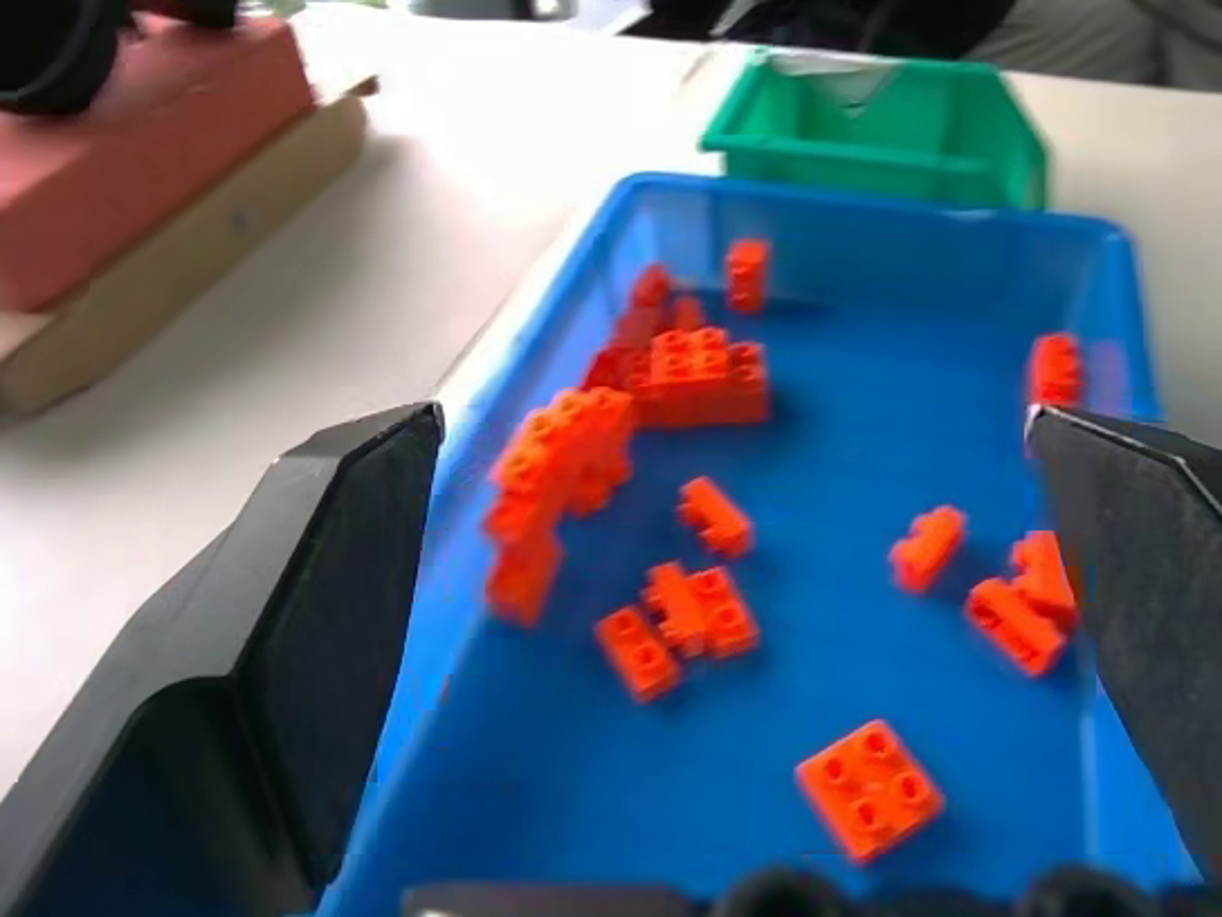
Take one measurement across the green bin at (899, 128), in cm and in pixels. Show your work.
Real size ~ 16.7 cm
Edge pixels: (717, 112), (1037, 140)
Apparent size = sqrt((1037 - 717)**2 + (140 - 112)**2) = 321 px
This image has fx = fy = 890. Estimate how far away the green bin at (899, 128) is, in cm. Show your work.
Distance = focal length * real size / apparent size = 890 * 16.7 / 321 = 46.3 cm
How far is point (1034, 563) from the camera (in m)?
0.30
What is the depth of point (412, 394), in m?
0.41
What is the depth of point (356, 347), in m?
0.45
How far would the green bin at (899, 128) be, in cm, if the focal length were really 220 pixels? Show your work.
Distance = focal length * real size / apparent size = 220 * 16.7 / 321 = 11.4 cm
